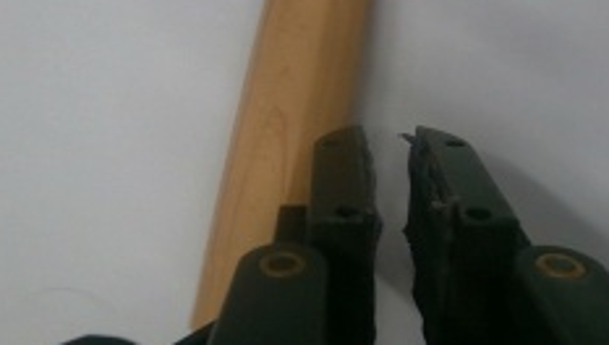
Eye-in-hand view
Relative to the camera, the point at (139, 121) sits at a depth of 5 inches.
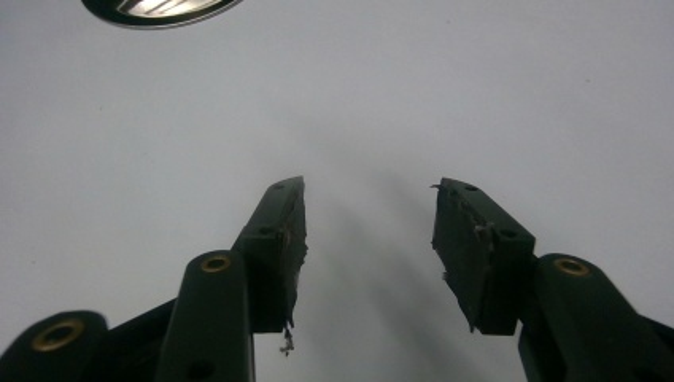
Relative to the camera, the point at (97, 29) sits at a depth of 9 inches.
